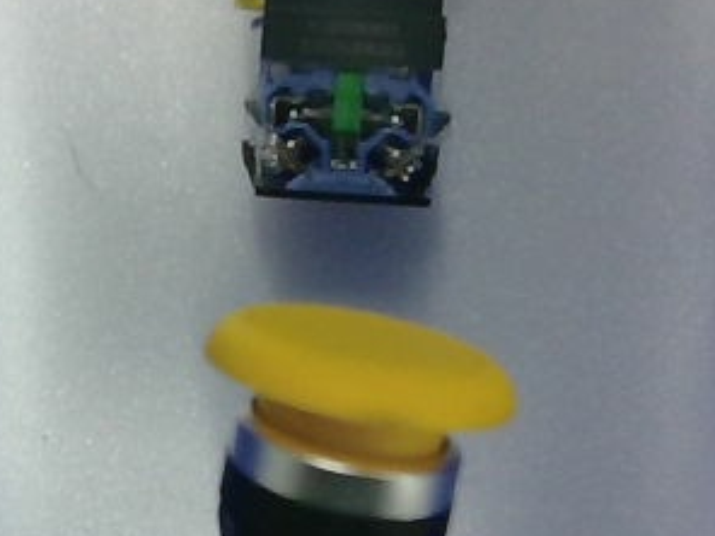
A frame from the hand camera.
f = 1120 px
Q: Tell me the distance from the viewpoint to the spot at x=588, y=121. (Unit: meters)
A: Around 0.234 m
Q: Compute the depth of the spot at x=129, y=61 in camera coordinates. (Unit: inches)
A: Around 8.9 in
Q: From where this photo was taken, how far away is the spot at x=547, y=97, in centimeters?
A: Around 23.3 cm
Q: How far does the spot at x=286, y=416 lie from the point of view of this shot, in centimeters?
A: Around 14.2 cm
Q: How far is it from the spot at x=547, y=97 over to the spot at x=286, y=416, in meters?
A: Around 0.116 m
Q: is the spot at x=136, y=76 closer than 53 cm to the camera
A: Yes
